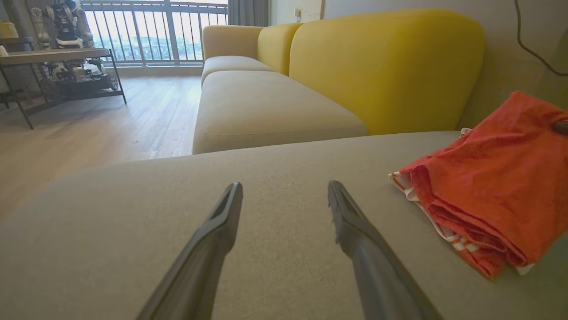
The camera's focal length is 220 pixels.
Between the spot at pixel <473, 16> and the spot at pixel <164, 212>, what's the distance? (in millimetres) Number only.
1029
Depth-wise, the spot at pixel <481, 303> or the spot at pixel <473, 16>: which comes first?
spot at pixel <481, 303>
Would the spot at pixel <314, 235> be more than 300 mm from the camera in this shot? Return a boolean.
False
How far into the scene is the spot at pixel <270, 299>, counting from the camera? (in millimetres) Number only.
182
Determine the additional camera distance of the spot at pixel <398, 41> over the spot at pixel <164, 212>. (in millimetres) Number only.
369
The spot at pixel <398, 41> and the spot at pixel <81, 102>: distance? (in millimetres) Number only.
2610
